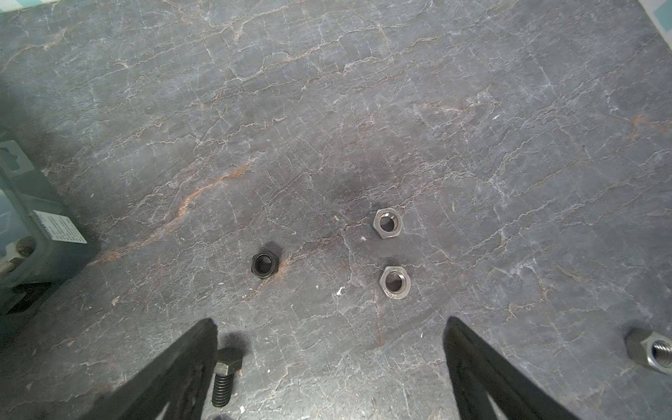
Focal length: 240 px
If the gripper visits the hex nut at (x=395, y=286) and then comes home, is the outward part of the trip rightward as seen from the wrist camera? yes
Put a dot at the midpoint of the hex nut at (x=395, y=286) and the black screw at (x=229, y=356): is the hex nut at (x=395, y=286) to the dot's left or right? right
